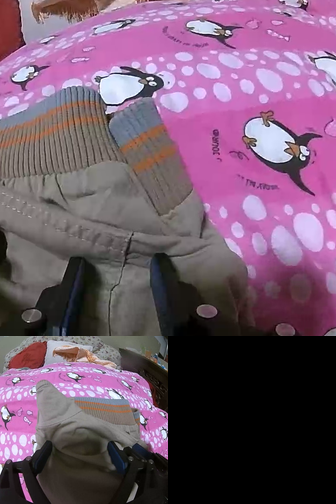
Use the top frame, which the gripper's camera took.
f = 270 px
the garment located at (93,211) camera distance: 0.111 metres
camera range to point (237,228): 0.124 metres
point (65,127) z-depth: 0.125 metres
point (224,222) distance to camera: 0.126 metres
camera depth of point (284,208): 0.129 metres
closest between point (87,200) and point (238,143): Point (87,200)
